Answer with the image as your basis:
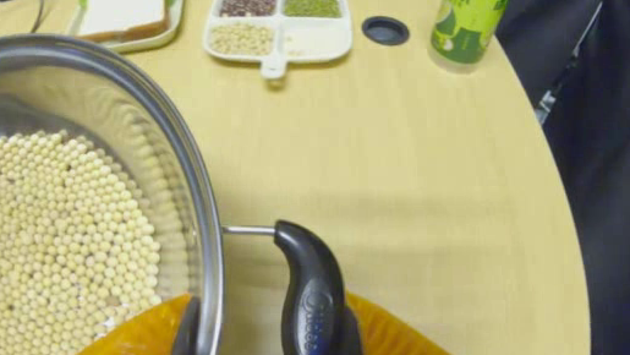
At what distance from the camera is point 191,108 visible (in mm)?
358

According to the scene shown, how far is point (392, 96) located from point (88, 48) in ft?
0.94

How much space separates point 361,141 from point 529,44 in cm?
66.0

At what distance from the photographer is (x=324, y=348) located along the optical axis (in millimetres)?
121

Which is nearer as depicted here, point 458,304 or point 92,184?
point 92,184

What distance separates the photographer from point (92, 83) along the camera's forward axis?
167 millimetres

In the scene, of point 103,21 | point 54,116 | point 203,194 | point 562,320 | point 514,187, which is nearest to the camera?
point 203,194

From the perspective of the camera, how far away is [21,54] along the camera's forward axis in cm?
15.8

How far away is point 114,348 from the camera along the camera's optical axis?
0.10m

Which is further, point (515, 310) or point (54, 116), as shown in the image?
point (515, 310)

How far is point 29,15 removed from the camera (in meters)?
0.44

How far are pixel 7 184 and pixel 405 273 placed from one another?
28.3 cm

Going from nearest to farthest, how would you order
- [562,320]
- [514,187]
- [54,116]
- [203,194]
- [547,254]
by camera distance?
[203,194] < [54,116] < [562,320] < [547,254] < [514,187]

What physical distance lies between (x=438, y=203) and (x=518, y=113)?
0.16 meters

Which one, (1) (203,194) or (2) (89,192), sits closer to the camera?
(1) (203,194)

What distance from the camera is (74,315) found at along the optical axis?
169 millimetres

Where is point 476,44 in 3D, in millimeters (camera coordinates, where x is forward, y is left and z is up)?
(356, -169, 146)

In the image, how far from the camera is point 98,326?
167 mm

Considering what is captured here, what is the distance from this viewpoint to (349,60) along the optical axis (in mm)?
398

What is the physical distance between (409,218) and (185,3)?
0.41 m

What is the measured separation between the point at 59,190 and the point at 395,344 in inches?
7.87

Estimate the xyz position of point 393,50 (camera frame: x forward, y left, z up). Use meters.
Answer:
(0.410, -0.091, 0.156)

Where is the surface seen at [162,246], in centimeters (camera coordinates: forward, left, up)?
(18.7, 7.6, -4.1)
